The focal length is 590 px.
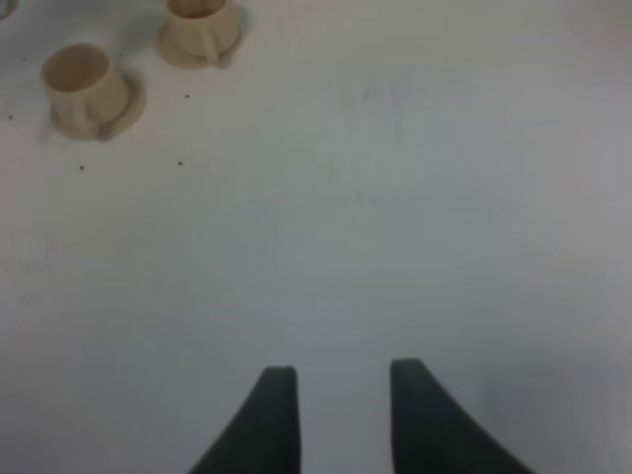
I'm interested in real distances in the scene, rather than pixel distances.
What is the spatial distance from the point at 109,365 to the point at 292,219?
12.8cm

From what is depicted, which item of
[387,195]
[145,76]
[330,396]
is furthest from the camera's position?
[145,76]

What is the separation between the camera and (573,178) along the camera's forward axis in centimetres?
35.4

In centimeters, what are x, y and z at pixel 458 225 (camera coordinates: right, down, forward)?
(8.3, -0.9, 34.1)

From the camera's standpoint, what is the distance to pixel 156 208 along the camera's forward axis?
362mm

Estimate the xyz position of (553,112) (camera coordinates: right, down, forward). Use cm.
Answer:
(15.2, -8.2, 38.2)

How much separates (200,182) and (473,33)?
0.723 ft

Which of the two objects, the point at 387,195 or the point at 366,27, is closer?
the point at 387,195

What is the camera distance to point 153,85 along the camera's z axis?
419 millimetres

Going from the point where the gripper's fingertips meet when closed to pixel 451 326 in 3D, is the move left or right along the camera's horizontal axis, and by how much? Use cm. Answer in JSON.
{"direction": "right", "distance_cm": 6.7}

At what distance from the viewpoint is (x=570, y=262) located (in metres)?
0.325

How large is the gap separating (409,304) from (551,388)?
0.259 feet

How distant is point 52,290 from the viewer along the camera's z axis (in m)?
0.337

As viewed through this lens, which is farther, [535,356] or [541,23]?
[541,23]

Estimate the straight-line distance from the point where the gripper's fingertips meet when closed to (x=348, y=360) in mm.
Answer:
187

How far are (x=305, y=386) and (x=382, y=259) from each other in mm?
83

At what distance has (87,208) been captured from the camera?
1.200 feet

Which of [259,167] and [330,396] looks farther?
[259,167]

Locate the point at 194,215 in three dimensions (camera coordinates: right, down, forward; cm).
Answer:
(-7.2, -1.5, 35.7)

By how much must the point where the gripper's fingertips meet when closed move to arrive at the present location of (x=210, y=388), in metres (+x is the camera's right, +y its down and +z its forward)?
(-0.057, 0.044, 0.181)

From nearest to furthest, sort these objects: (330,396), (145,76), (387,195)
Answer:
(330,396), (387,195), (145,76)

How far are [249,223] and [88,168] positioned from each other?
11.6cm

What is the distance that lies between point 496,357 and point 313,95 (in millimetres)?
209

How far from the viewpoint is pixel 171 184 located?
371 millimetres

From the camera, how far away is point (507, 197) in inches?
13.72

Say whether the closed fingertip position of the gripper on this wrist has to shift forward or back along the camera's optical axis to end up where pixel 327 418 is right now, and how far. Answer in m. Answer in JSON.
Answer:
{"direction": "forward", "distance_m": 0.170}

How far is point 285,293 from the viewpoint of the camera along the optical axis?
0.326 m
